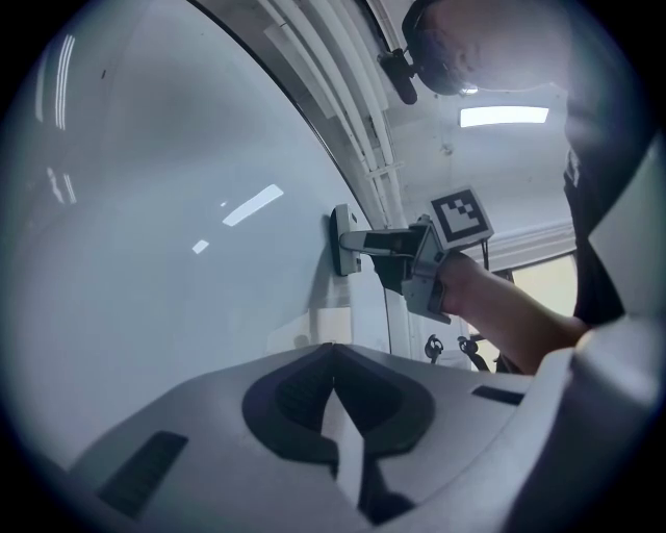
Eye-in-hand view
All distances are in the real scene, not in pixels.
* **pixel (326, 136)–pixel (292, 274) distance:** 1774 millimeters
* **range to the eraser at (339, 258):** 243 millimeters
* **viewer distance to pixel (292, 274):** 165 millimeters
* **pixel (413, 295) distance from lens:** 195 millimeters
